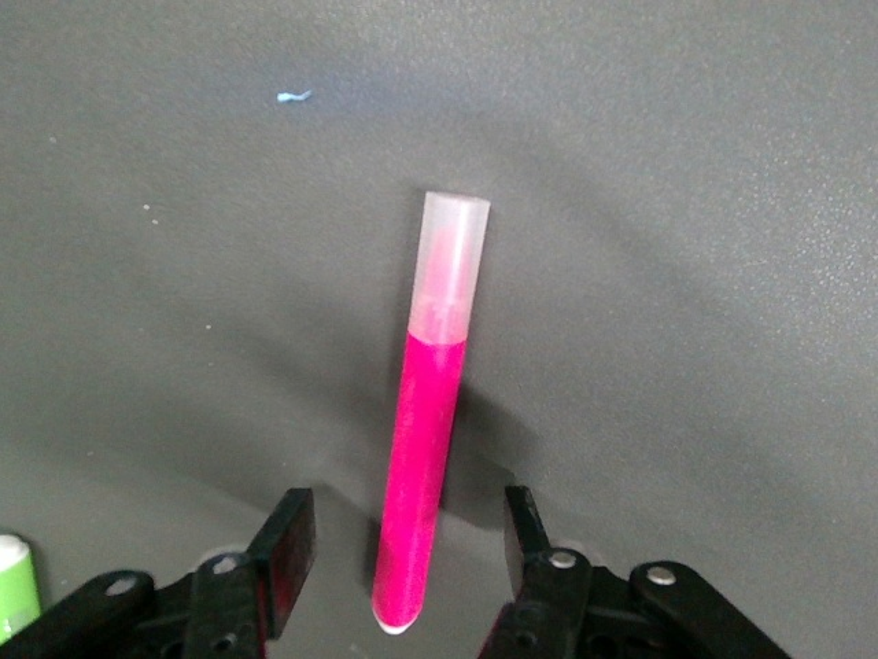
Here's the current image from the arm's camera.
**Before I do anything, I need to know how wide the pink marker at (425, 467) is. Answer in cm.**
1.5

